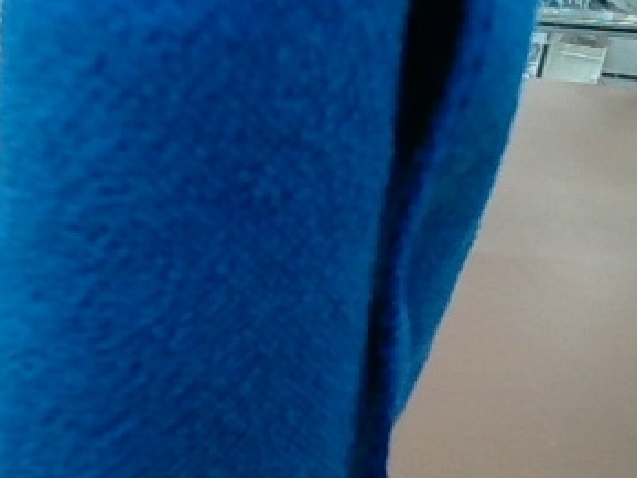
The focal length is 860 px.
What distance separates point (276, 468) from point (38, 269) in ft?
0.125

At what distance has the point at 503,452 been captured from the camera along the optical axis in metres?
0.502

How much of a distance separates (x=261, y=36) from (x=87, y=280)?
1.22 inches

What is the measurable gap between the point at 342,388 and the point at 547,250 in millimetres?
729

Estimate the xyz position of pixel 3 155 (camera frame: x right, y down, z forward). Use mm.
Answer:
(-35, -10, 93)

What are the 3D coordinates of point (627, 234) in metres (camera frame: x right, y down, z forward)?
(0.292, -0.001, 0.881)

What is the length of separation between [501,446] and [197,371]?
444 millimetres

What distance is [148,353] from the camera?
9.3 centimetres

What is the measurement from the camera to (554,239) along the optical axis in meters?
0.844

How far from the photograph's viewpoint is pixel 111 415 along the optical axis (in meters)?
0.093

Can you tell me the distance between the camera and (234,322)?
9.5cm

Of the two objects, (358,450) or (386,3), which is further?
(358,450)

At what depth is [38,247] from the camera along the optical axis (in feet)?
0.292

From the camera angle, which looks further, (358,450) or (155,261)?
(358,450)

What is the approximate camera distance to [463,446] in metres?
0.503

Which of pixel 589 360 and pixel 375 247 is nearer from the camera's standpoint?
pixel 375 247

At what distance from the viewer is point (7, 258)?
0.298 feet

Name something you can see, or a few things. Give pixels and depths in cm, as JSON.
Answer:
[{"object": "towel", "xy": [199, 342], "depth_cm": 9.4}]
